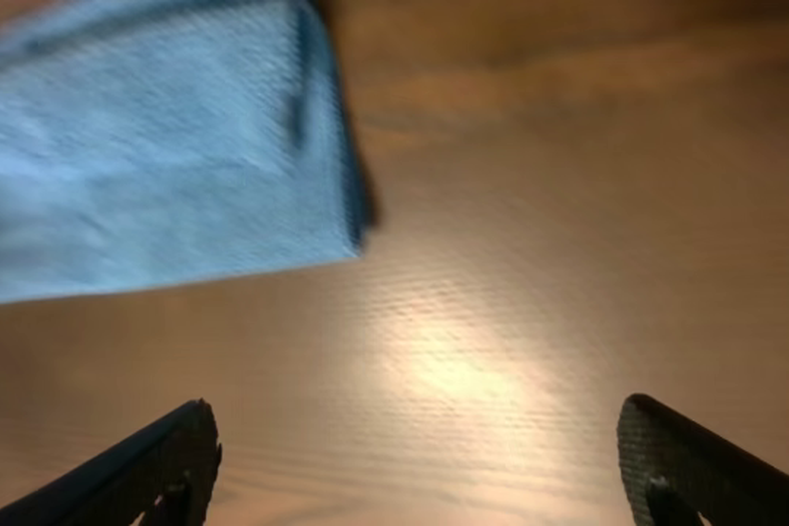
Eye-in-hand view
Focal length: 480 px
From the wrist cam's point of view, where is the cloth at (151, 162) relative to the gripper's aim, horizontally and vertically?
Approximately 11.6 centimetres to the left and 2.3 centimetres up.
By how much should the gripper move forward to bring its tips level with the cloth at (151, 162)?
Around 13.8 centimetres to go.
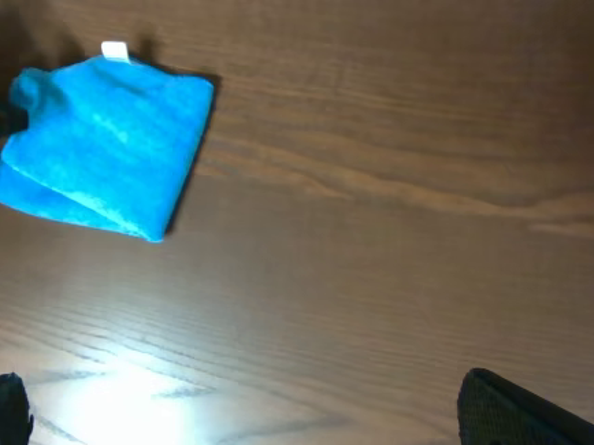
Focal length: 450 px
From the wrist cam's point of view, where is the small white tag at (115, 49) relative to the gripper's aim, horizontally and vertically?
Approximately 10.3 centimetres to the left and 6.5 centimetres up.
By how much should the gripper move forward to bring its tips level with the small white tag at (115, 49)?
Around 33.9 centimetres to go.
